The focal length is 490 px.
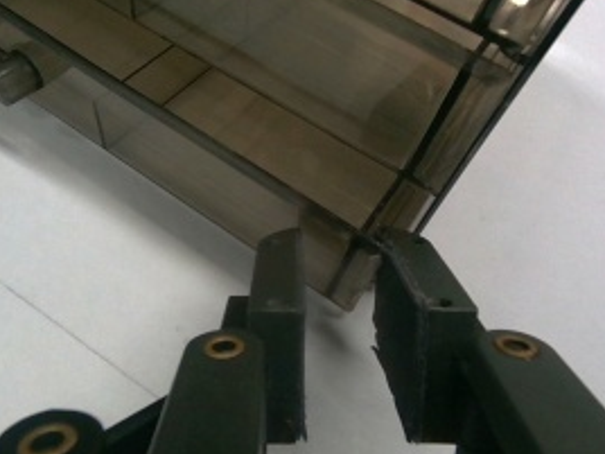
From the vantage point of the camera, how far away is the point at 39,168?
132mm

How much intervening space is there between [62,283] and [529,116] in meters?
0.163

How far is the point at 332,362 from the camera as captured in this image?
0.386 ft

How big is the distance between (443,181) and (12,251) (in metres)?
0.102

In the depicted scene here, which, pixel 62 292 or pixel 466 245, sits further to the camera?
pixel 466 245

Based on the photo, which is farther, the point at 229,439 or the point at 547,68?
the point at 547,68

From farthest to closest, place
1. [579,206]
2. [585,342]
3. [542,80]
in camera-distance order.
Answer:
[542,80], [579,206], [585,342]

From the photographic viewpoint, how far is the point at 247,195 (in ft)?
0.301

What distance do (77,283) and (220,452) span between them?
82 millimetres

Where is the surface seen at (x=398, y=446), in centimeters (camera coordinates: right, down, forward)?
(2.2, 5.0, 11.0)

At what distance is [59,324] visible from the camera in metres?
0.111

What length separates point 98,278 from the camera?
0.388ft

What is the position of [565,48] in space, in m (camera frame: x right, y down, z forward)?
(0.110, -0.075, 0.208)

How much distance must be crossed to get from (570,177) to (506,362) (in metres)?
0.126

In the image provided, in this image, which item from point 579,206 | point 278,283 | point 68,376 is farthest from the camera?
point 579,206

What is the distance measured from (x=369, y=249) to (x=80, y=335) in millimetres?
70

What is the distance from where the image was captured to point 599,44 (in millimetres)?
214

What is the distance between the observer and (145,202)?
13.2 cm

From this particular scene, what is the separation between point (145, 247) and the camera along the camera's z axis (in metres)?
0.125

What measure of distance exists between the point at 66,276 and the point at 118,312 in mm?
16

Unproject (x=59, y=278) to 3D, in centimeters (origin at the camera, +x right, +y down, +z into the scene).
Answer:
(-5.8, 1.3, 11.7)

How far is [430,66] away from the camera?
0.234ft

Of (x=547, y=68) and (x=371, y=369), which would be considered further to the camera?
(x=547, y=68)
